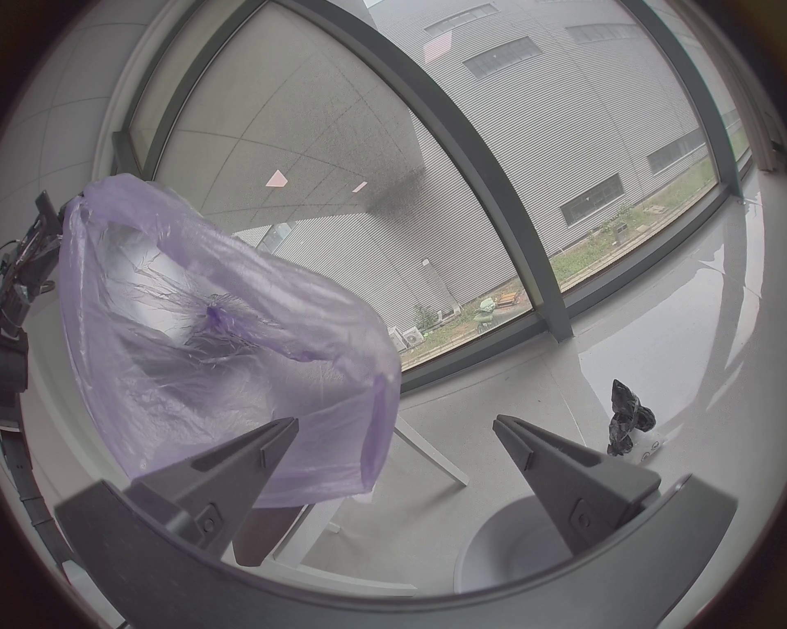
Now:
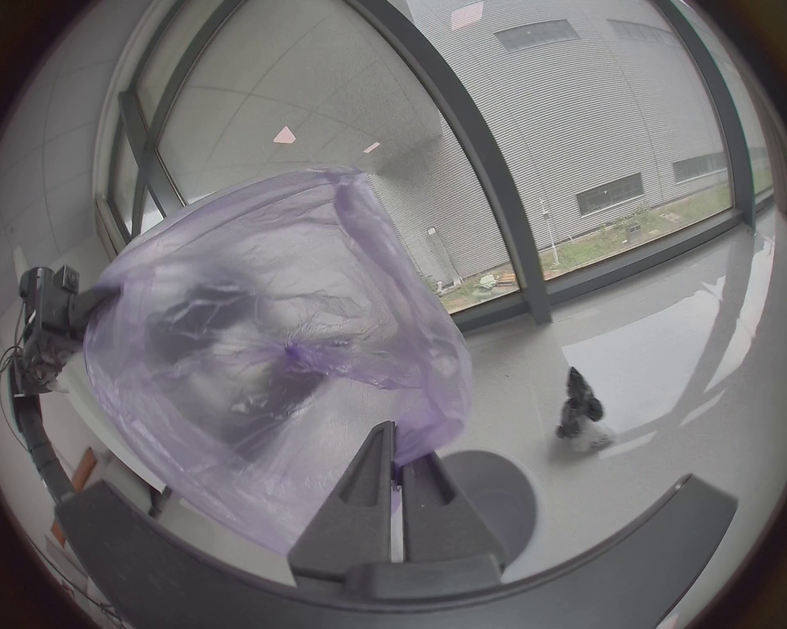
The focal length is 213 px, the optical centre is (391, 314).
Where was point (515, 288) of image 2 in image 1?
[526, 306]
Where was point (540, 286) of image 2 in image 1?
[557, 299]
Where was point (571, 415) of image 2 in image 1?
[621, 430]
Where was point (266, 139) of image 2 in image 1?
[259, 184]
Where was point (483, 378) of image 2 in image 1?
[514, 407]
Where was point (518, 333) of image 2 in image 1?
[541, 353]
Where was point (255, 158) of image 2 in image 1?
[250, 198]
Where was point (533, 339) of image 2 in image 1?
[558, 357]
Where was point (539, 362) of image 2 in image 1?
[570, 380]
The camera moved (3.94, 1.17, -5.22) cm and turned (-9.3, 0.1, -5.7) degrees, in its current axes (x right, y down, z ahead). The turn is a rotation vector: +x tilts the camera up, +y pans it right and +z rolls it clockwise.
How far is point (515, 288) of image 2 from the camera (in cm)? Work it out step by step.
Match in image 1: (526, 306)
Lens distortion: too large to triangulate
Estimated depth ~ 75.4 cm
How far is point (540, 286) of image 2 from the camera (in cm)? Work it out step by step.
Match in image 1: (557, 299)
Lens distortion: too large to triangulate
Estimated depth ~ 57.9 cm
